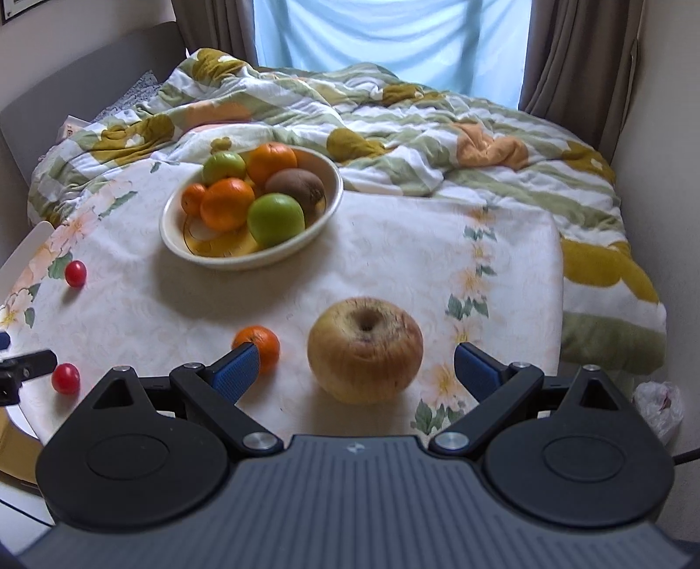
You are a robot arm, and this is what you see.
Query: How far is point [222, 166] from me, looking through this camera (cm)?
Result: ~32.1 cm
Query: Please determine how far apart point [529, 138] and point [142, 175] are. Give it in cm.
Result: ~92.4 cm
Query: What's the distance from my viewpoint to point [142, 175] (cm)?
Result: ~41.9 cm
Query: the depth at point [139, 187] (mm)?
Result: ~396 mm
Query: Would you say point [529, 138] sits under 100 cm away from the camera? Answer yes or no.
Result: Yes
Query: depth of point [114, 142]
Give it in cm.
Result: ~81.4 cm
